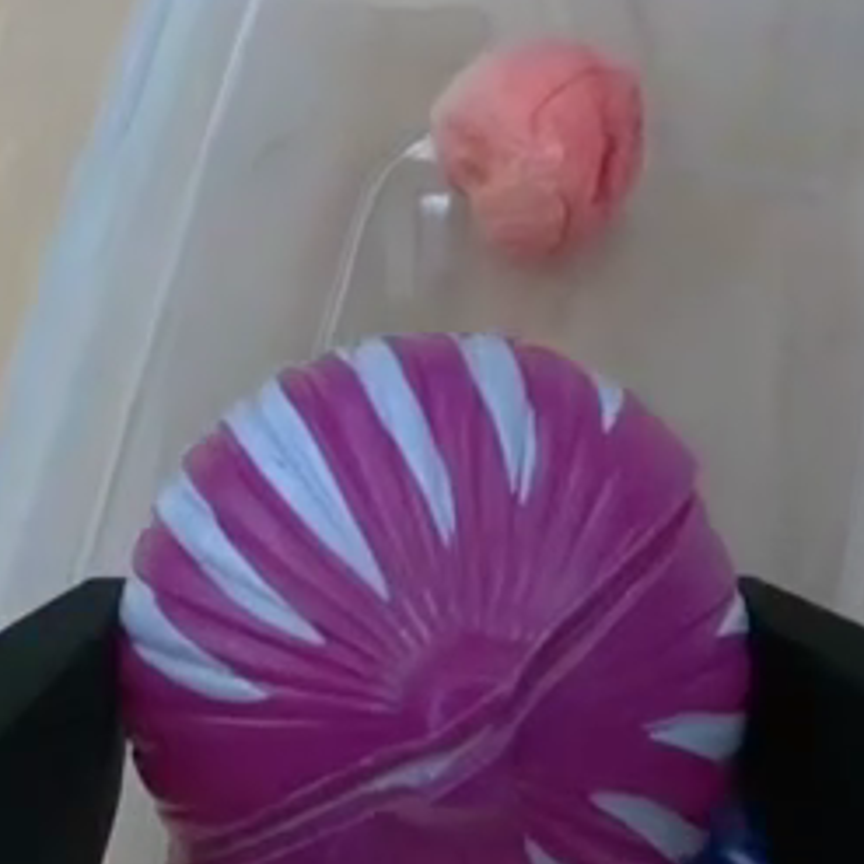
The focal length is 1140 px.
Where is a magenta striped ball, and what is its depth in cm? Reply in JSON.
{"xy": [438, 617], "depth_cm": 8.1}
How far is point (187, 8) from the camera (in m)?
0.193
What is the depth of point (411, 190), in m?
0.178
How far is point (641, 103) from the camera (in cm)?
16.4
